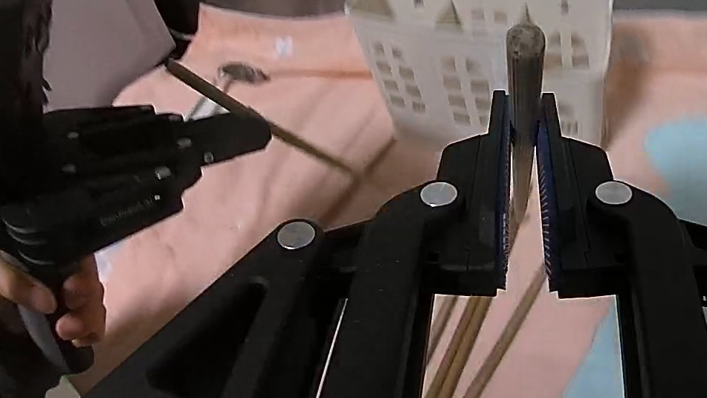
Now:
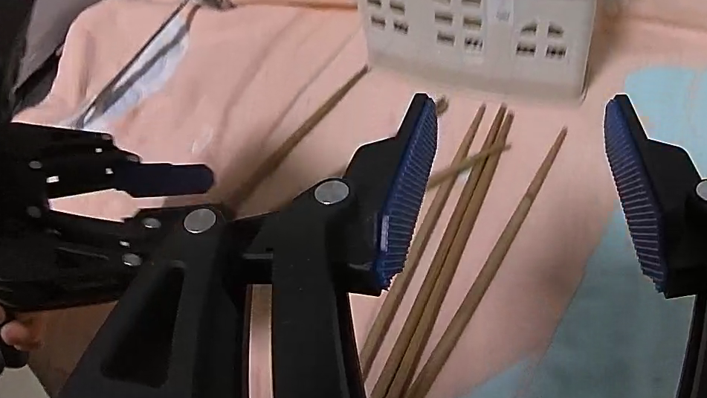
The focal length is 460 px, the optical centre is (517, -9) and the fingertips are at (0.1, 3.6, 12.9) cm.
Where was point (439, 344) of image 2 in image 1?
out of view
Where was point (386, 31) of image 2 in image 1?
[406, 110]
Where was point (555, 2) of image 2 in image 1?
[562, 81]
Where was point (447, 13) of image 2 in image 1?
[459, 97]
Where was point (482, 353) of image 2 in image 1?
out of view
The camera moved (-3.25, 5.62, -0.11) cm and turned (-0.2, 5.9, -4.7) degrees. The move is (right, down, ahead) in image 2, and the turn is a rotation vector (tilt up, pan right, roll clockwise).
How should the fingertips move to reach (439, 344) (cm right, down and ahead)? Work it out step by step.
In image 1: out of view, so can't triangulate
Estimated depth ~ 19.1 cm
Right of the camera ~ -4.2 cm
Down from the camera ~ 19.1 cm
From the fingertips = (right, down, depth) - fingertips = (-4.2, 19.1, 19.1) - (0.1, 3.6, 12.9) = (-4.3, 15.5, 6.2) cm
Between the fingers? no
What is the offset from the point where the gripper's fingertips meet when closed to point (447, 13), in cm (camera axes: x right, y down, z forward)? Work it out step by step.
In image 1: (459, 97)
Lens distortion: small
Corrected for the turn = (459, 97) rotated by (0.2, -5.9, 4.7) degrees = (402, 90)
Parallax in y = 90 - 13 = 77 px
Pixels from centre = 90 - (-9) = 99 px
Depth = (focal length * move down - pixels from centre * move ahead) / parallax = (460 * 5.62 - 99 * (-0.11)) / 77 = (2585.2 - (-10.89)) / 77 = 2596.09 / 77 = 33.7 cm
Right of the camera = (x - centre x) * depth / focal length = (447 - 517) * 33.7 / 460 = -5.1 cm
Down from the camera = (y - centre y) * depth / focal length = (13 - (-9)) * 33.7 / 460 = 1.6 cm
From the fingertips = (right, down, depth) - fingertips = (-5.1, 1.6, 33.7) - (0.1, 3.6, 12.9) = (-5.2, -2.0, 20.8) cm
Between the fingers? no
